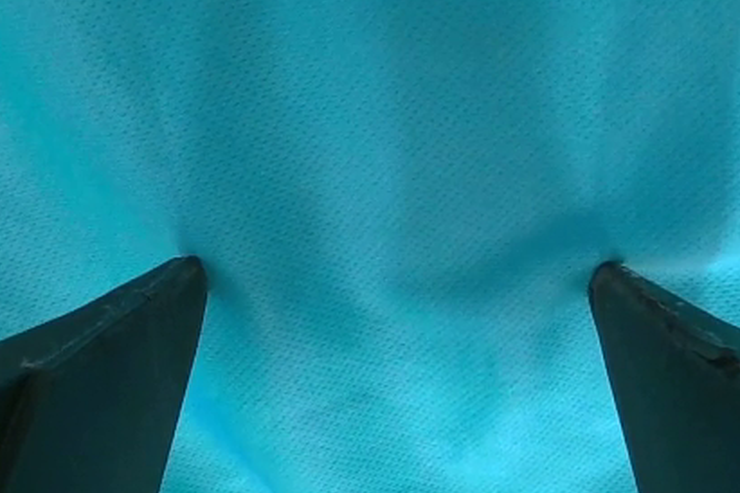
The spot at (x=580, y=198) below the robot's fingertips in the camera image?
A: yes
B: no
B
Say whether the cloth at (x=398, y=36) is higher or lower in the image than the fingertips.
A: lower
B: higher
B
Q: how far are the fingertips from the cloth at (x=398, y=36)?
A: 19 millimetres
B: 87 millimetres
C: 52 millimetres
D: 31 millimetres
C
